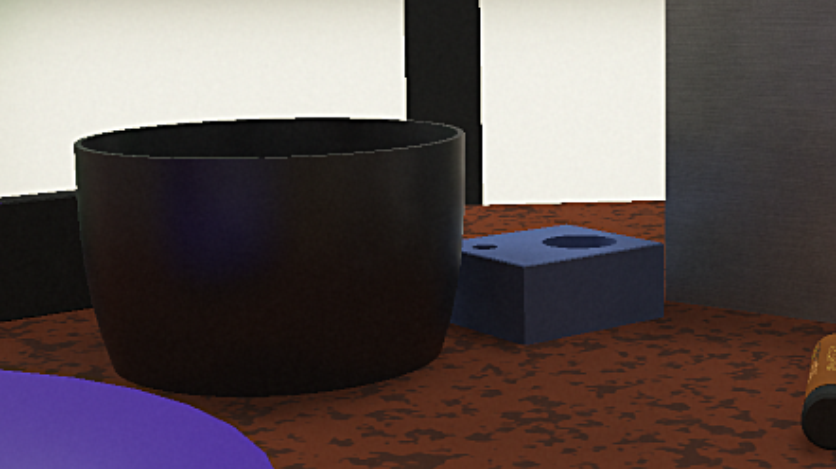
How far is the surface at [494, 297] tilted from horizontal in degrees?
90
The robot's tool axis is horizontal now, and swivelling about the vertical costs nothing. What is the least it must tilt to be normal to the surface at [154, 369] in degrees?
17
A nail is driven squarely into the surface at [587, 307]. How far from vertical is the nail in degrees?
90
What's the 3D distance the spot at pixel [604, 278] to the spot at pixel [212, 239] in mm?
148
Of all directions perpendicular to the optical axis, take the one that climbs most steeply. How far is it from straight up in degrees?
10
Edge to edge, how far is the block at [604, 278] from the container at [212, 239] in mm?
6
